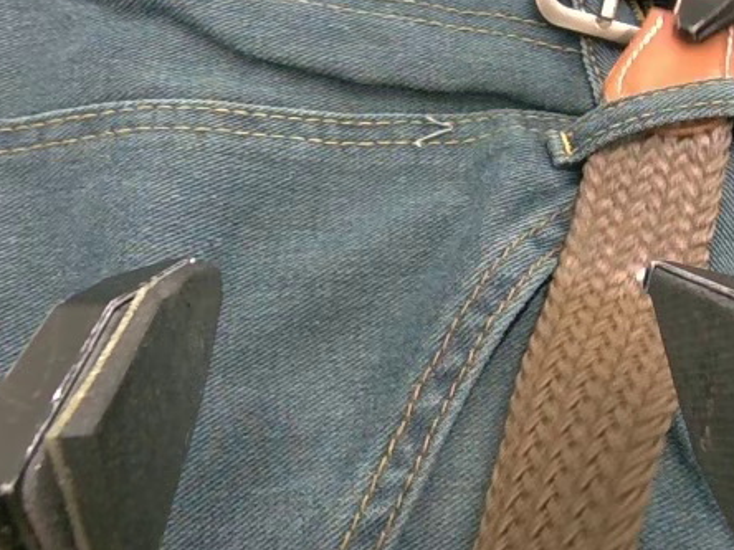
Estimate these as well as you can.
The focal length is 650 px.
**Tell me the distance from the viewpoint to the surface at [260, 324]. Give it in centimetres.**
Estimated at 13.1 cm.

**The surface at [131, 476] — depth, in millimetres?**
That's 72 mm.

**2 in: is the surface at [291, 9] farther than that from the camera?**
Yes

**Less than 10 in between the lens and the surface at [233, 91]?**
Yes

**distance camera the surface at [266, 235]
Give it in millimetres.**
136 mm, roughly.

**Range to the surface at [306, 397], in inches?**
5.1 in, roughly.

